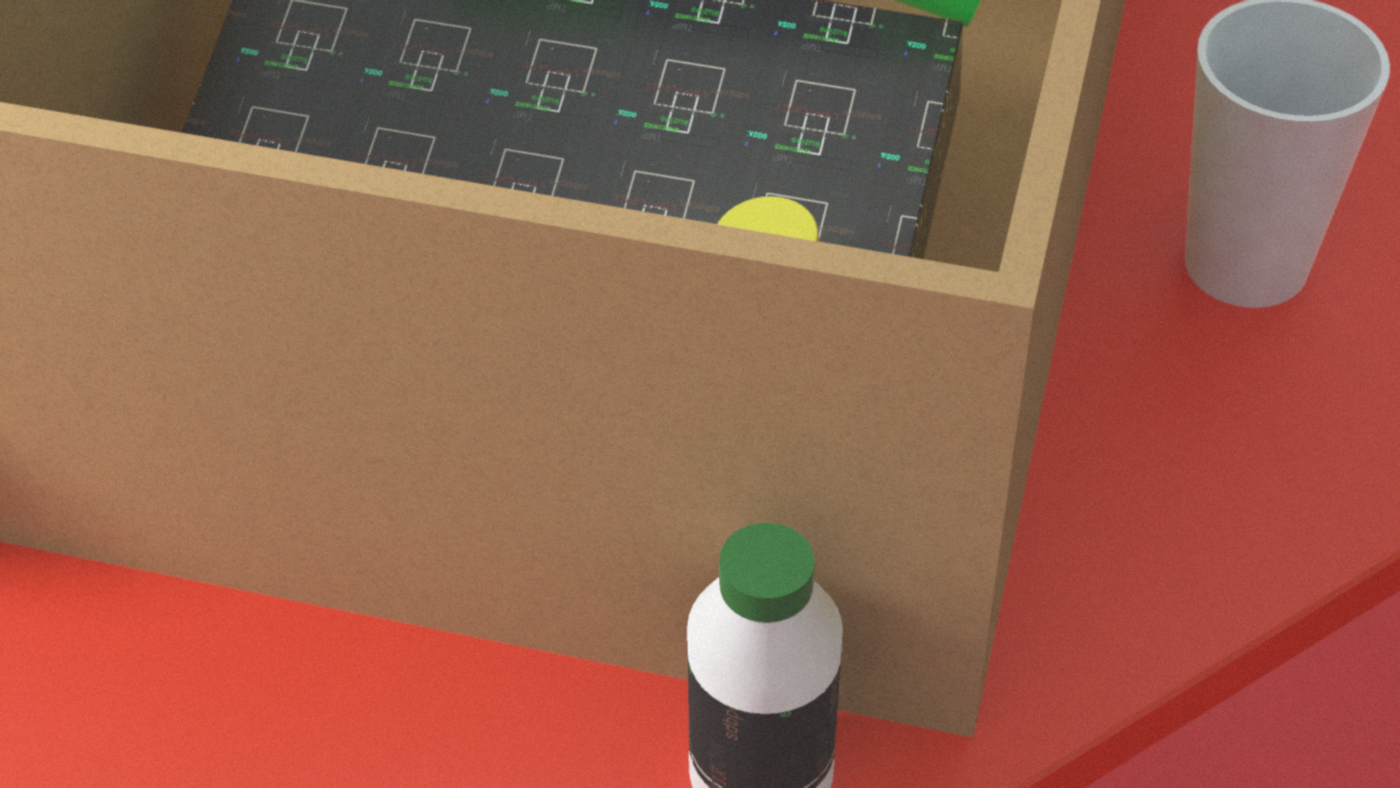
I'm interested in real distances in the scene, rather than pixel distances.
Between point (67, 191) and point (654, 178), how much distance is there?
0.252 m

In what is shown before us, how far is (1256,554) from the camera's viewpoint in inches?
36.64

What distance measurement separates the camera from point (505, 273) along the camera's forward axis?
2.482ft

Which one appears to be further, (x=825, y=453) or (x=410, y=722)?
(x=410, y=722)

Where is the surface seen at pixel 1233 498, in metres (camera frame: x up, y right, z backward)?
(-0.040, 0.204, -0.949)

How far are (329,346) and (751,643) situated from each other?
6.57 inches

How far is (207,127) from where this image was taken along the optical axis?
977 millimetres

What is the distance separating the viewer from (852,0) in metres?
1.142

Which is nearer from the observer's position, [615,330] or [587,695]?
[615,330]

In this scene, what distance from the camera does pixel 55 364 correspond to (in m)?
0.846

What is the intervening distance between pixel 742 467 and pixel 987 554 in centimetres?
8.4

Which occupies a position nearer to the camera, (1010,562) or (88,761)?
(88,761)

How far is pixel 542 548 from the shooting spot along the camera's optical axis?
0.856 metres

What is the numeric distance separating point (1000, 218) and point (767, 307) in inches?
12.95

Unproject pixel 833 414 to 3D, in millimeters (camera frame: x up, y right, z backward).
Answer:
(-6, 41, -768)

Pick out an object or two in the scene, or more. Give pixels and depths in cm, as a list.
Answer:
- bottle (763, 667): 78.7 cm

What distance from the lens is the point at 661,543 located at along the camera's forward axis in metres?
0.838

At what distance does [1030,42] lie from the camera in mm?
1122
